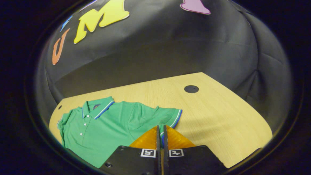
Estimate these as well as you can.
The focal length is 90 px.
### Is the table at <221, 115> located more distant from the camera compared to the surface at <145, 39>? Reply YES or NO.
NO

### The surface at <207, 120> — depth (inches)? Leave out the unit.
6.3

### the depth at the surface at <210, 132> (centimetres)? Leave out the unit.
13.0

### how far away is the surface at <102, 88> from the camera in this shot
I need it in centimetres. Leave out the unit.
41.0

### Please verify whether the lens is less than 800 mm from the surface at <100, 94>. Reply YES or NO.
YES

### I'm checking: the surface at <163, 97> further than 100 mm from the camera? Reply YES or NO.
YES

